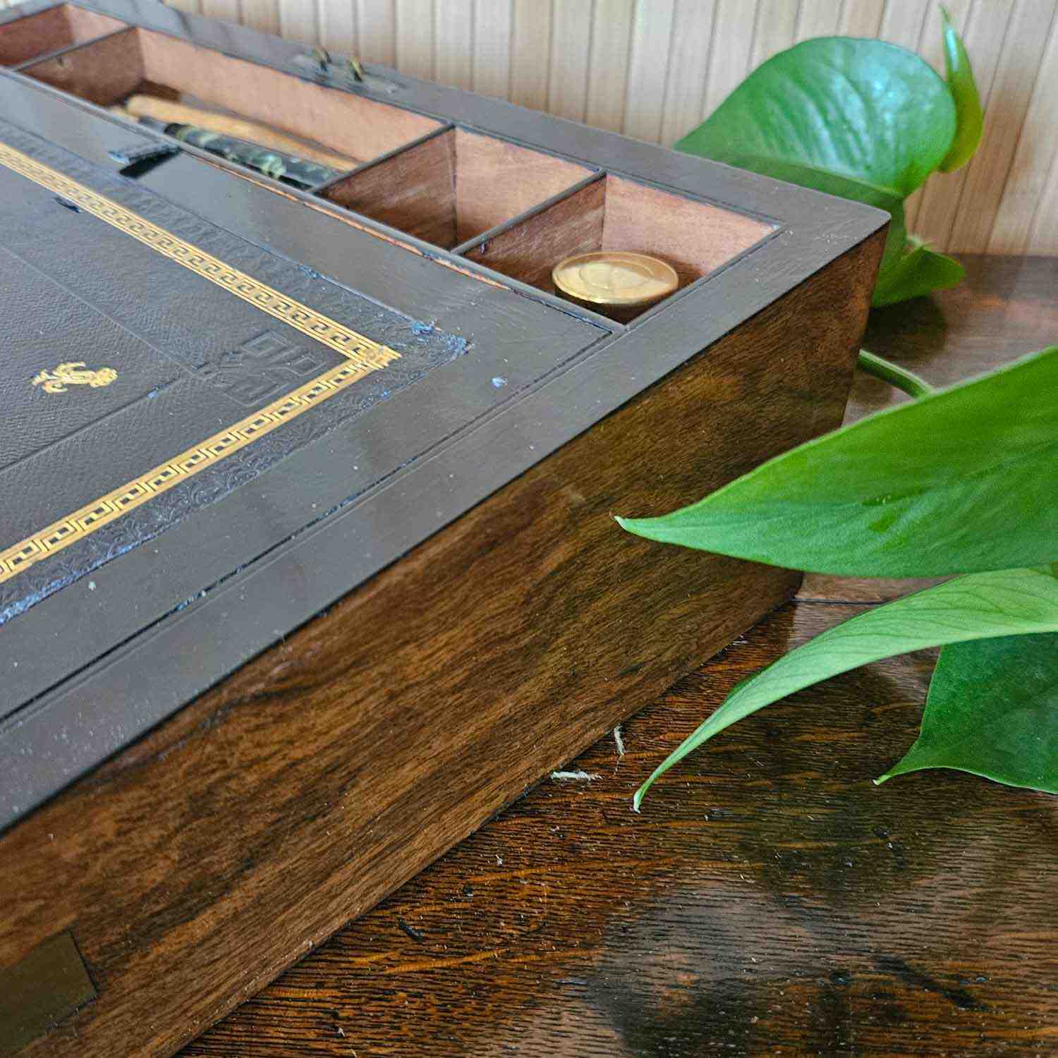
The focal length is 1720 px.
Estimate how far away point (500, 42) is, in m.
0.64
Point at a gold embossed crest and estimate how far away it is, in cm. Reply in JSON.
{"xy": [73, 377], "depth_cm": 42.6}
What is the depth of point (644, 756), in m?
0.45
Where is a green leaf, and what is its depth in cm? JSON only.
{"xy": [835, 116], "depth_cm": 52.9}
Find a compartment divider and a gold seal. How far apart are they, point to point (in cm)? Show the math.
Compartment divider: at (528, 214), depth ≈ 47.0 cm
Gold seal: at (615, 281), depth ≈ 47.1 cm
Offset across the image ≈ 3.0 cm
Depth offset = 47.1 − 47.0 = 0.1 cm
Total distance = √(offset across the image² + depth offset²) = √(3.0² + 0.1²) = 3.0 cm
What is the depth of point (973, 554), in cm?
33.5
